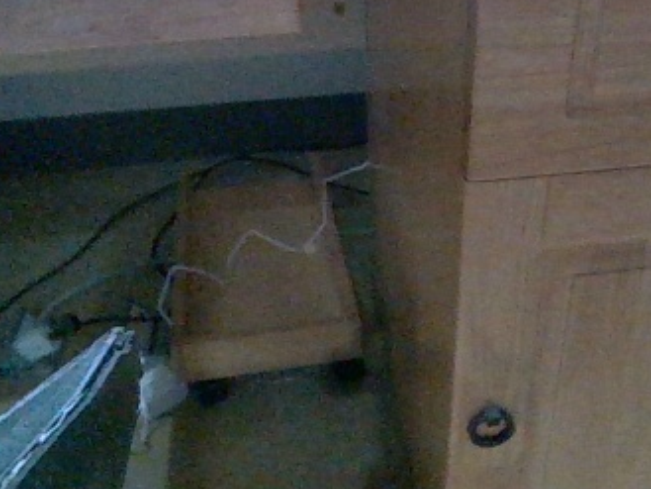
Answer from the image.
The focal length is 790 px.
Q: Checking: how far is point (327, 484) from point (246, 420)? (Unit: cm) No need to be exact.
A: 16 cm
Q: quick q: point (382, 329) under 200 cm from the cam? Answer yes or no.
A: yes
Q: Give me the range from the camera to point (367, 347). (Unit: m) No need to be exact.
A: 1.17 m
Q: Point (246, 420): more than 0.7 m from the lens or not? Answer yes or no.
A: yes
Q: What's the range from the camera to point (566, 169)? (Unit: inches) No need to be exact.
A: 21 in
